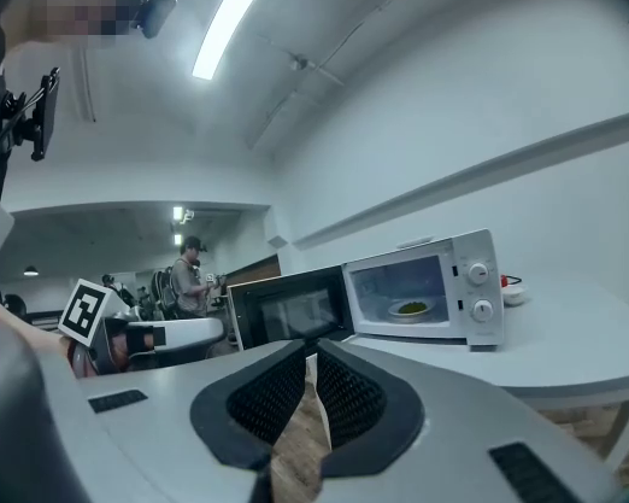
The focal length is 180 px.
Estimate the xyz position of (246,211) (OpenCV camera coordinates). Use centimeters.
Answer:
(-140.4, -82.4, 359.2)

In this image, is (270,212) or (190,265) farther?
(270,212)

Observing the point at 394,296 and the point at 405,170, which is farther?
the point at 405,170

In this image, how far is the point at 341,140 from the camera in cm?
186.3

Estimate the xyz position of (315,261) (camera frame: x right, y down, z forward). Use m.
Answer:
(0.009, 0.138, 2.587)

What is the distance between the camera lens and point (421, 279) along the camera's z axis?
0.645m

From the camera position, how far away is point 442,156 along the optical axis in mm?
1173

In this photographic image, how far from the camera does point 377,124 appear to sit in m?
1.524

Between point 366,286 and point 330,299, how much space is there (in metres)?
0.199

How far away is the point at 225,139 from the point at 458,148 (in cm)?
293.1

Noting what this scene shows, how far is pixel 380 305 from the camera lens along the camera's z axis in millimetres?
681

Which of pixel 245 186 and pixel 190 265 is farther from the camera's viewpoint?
pixel 245 186

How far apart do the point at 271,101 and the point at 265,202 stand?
142.7cm

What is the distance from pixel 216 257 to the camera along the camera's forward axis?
492.8 cm

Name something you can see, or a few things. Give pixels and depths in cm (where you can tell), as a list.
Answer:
- microwave (475,293): 29.6 cm
- white tabletop (580,361)

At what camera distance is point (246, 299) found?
415mm

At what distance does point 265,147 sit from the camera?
272.3 centimetres

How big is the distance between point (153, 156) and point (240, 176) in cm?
121.2
